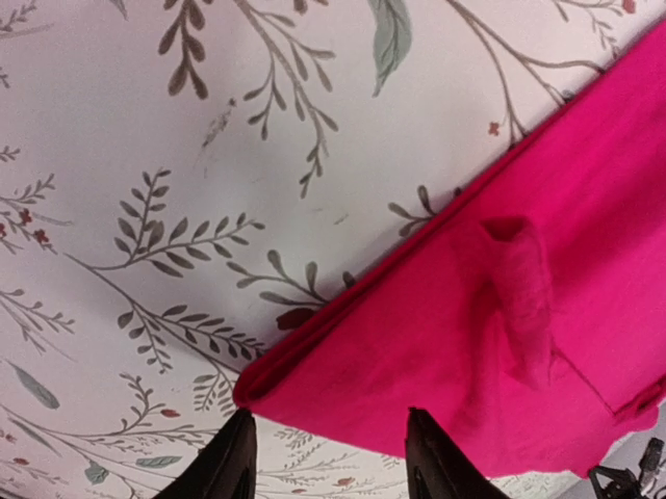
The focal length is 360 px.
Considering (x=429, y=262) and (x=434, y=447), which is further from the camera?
(x=429, y=262)

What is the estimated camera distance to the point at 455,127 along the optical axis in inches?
3.16

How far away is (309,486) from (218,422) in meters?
0.082

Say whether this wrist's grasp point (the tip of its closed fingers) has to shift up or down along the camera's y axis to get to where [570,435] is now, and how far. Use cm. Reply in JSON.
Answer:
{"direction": "down", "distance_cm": 11.5}

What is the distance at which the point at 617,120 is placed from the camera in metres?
0.088

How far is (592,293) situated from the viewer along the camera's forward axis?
133 millimetres

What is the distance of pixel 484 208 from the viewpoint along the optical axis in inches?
3.60

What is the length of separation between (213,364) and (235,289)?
2.9 centimetres

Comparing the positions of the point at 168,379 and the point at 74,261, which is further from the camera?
the point at 168,379

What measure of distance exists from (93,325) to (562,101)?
0.149m

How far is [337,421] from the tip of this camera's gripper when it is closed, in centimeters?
2.7

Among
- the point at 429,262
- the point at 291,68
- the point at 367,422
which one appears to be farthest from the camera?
the point at 367,422

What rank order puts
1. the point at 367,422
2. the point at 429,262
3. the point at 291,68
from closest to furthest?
the point at 291,68
the point at 429,262
the point at 367,422

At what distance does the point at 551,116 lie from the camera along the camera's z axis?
0.085m

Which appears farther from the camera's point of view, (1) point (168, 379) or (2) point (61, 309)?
(1) point (168, 379)

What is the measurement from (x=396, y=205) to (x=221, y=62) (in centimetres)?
5.3

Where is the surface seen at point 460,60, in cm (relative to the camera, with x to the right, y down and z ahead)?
(3.1, -4.3, 7.2)

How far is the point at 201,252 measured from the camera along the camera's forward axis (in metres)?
0.081

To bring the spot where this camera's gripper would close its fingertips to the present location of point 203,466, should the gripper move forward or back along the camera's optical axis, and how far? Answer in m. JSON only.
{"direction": "back", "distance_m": 0.031}

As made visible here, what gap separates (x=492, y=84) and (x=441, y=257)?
0.047 meters

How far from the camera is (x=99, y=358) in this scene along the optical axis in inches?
3.48

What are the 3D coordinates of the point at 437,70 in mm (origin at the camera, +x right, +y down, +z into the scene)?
(25, -40, 72)

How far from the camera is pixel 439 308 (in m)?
0.098

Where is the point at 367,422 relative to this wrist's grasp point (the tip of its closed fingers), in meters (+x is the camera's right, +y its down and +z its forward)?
(0.014, 0.015, 0.029)

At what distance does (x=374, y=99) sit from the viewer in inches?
2.87

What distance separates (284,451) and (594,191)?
0.158m

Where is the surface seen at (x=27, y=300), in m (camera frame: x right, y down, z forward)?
(-0.085, 0.016, 0.074)
